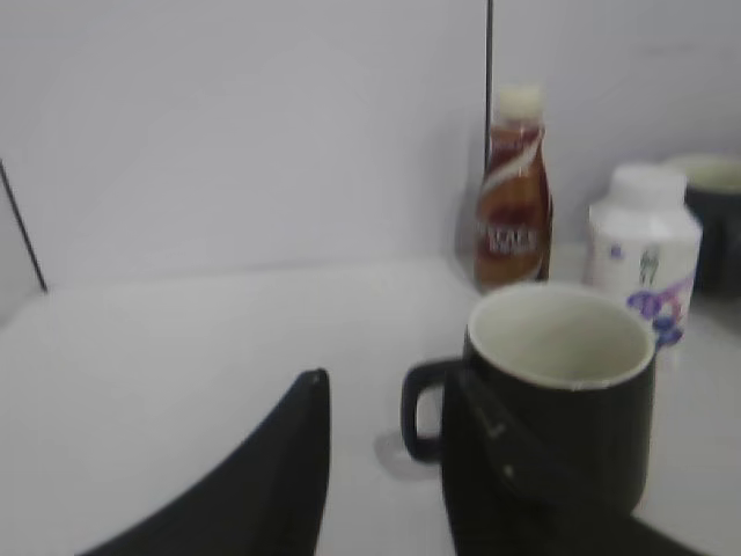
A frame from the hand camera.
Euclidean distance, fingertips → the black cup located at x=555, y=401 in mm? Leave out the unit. 130
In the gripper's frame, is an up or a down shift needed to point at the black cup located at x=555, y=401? down
